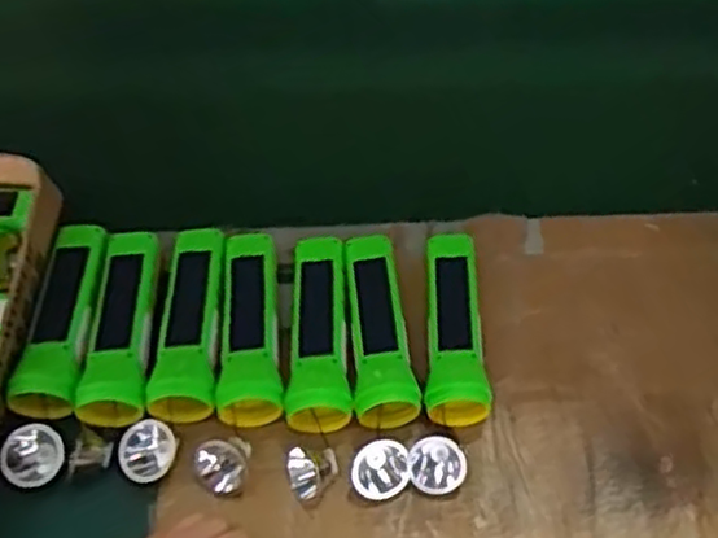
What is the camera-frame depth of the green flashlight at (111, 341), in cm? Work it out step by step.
Edge pixels: (126, 232), (107, 427)
True span across the view: about 16.0 cm
Span in the image = sqrt((126 - 107)^2 + (427 - 232)^2) = 196 px
Focal length: about 850 px
Depth = focal length * true span / span in the image = 850 * 16.0 / 196 = 69.4 cm
